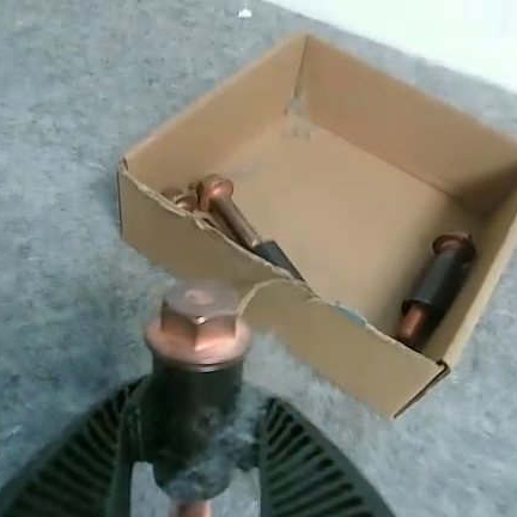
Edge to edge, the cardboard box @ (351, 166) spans 15.2 cm.
